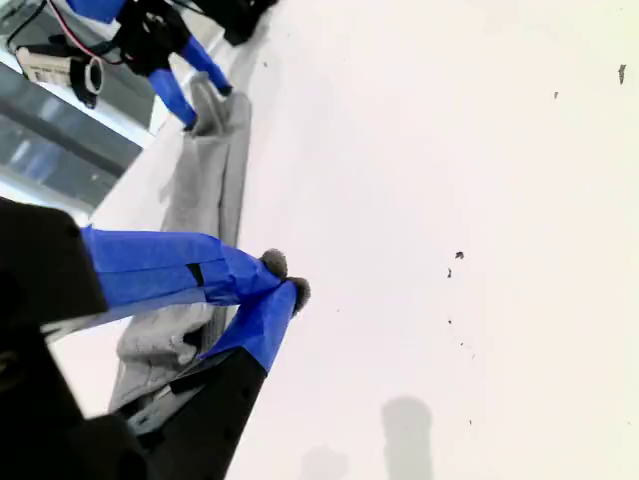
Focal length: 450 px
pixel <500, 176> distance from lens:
196 mm
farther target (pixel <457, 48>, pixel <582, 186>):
Pixel <457, 48>
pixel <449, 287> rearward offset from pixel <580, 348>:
44 mm
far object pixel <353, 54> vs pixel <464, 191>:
Pixel <353, 54>
